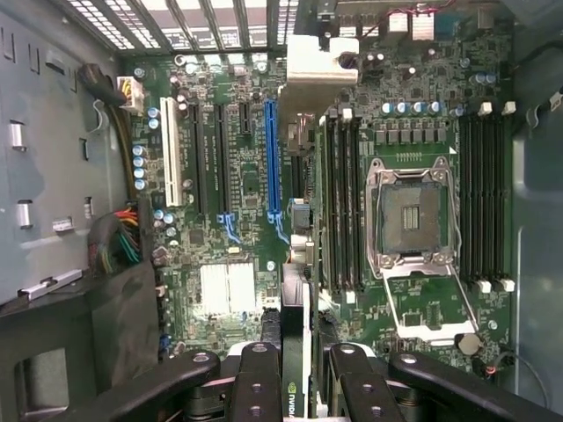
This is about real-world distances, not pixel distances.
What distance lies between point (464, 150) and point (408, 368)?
0.822ft

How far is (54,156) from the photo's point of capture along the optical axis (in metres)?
0.20

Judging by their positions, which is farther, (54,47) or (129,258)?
(129,258)

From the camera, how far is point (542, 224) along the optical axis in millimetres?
271

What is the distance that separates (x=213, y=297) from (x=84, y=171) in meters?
0.14

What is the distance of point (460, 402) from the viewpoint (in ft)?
0.27

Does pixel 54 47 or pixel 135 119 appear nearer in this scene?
pixel 54 47

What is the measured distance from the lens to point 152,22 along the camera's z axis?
0.23m

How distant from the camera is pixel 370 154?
0.29m

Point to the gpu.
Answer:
(298, 290)

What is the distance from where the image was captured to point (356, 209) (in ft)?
0.96

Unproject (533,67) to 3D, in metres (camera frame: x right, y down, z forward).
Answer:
(0.199, -0.116, 0.269)

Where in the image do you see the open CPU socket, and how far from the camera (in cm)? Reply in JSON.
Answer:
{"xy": [409, 215], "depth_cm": 29.5}

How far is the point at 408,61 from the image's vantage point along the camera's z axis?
28.7 centimetres

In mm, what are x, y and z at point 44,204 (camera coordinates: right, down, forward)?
(-127, -6, 184)

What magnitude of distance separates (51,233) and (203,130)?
0.461ft

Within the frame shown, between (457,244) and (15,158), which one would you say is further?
(457,244)

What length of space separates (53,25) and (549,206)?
1.180ft

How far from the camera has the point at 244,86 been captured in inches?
11.21
